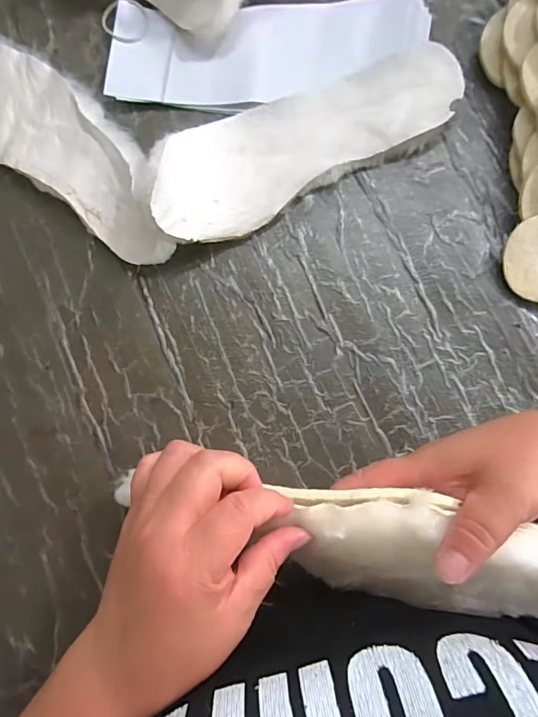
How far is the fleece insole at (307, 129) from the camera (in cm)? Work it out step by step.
Edge pixels: (150, 206), (464, 93)
Physical size ~ 25.6 cm
Size in pixels = sqrt((464 - 150)**2 + (206 - 93)**2) = 334 px
Focal length ~ 440 px
Depth = focal length * physical size / size in pixels = 440 * 25.6 / 334 = 33.7 cm
